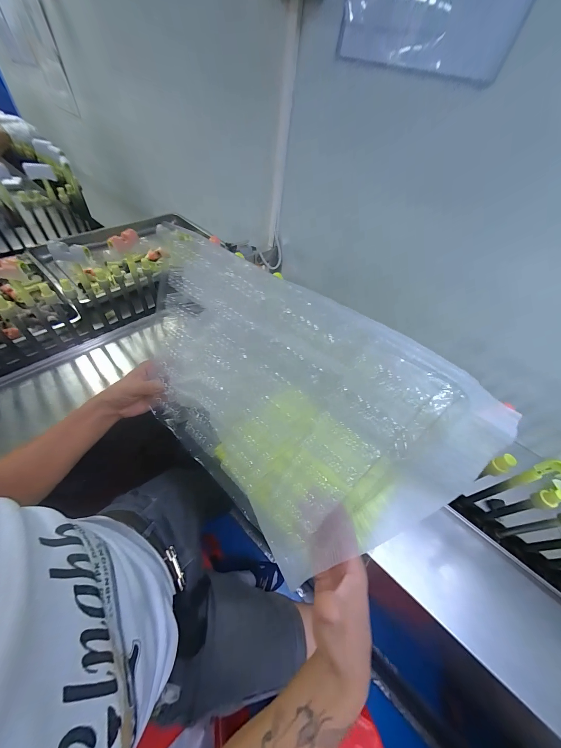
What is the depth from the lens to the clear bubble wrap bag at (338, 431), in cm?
29.9
